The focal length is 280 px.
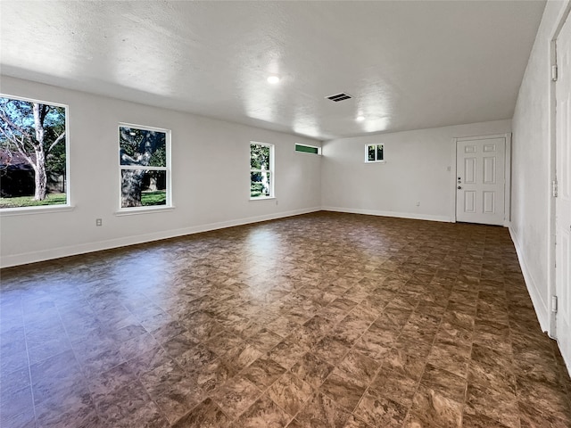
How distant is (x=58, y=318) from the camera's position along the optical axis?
2.30 meters

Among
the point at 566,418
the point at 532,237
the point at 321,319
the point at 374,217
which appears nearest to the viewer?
the point at 566,418

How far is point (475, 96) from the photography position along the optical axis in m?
4.53

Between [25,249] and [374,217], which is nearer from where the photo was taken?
[25,249]

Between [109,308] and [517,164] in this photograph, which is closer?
[109,308]

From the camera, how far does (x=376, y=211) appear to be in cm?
834

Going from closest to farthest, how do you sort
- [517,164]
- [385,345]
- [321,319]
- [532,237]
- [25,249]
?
[385,345] < [321,319] < [532,237] < [25,249] < [517,164]

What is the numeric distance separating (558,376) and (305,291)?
1.82m

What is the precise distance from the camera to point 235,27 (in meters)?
2.47

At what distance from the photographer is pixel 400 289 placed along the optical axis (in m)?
2.83

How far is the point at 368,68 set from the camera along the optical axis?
3.35 metres

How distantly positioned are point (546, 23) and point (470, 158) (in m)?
5.05

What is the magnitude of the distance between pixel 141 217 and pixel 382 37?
15.1 feet

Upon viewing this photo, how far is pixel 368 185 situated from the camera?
840cm

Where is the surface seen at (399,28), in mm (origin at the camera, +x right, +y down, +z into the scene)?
(1022, -1664, 2504)

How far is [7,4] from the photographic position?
2.17m

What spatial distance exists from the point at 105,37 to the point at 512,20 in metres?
3.68

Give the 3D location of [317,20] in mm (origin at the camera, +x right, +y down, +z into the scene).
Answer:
(268, -1643, 2359)

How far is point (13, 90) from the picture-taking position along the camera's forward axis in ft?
11.9

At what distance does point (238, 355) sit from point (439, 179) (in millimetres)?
7013

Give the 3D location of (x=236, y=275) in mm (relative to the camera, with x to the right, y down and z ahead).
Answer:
(-575, 723, 3297)

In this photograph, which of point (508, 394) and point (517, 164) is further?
point (517, 164)

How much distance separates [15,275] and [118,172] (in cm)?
202
